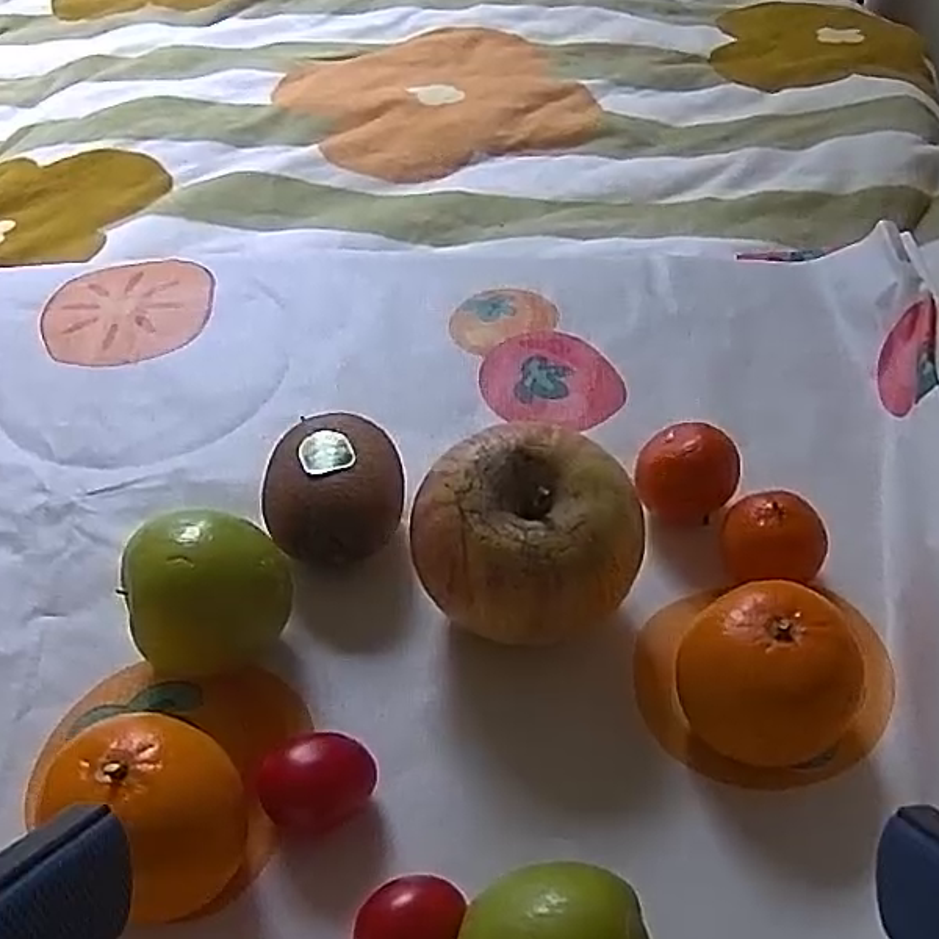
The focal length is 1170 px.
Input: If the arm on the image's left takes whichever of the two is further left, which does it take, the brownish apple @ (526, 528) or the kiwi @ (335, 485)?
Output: the kiwi
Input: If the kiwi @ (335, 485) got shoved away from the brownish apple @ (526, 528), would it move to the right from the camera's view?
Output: no
